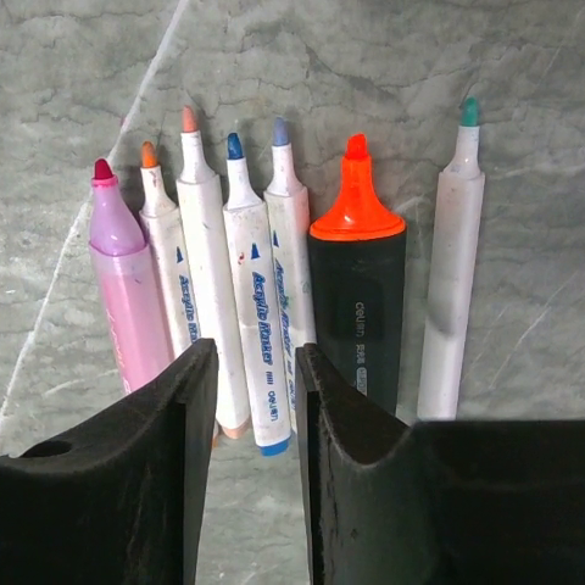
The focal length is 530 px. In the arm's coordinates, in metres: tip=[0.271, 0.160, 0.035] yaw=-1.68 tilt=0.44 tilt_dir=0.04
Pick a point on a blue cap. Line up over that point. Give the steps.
Blue cap: at (272, 450)
Spot straight below the gripper: (262, 325)
Error right in the image ≈ 0.003 m
Error up in the image ≈ -0.052 m
Image right, in the arm's axes = (cos(yaw), sin(yaw)) = (cos(-1.68), sin(-1.68)) = (-0.109, -0.994)
Image up, in the arm's axes = (-sin(yaw), cos(yaw)) = (0.994, -0.109)
Move = error right * image right + error up * image up = 0.003 * (-0.109, -0.994) + (-0.052) * (0.994, -0.109) = (-0.052, 0.003) m
Goal = tip + move = (0.271, 0.160) + (-0.052, 0.003) = (0.219, 0.163) m
Length of the move = sqrt((-0.052)^2 + 0.003^2) = 0.052 m
Lined up to begin with (within 0.02 m)? 0.052 >= 0.02, so no
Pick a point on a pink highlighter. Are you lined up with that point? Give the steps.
Pink highlighter: at (121, 252)
Spot straight below the gripper: (262, 325)
Error right in the image ≈ -0.038 m
Error up in the image ≈ 0.026 m
Image right, in the arm's axes = (cos(yaw), sin(yaw)) = (cos(-1.68), sin(-1.68)) = (-0.109, -0.994)
Image up, in the arm's axes = (-sin(yaw), cos(yaw)) = (0.994, -0.109)
Move = error right * image right + error up * image up = -0.038 * (-0.109, -0.994) + 0.026 * (0.994, -0.109) = (0.030, 0.035) m
Goal = tip + move = (0.271, 0.160) + (0.030, 0.035) = (0.301, 0.195) m
Length of the move = sqrt(0.030^2 + 0.035^2) = 0.046 m
Lined up (within 0.02 m)? 0.046 >= 0.02, so no
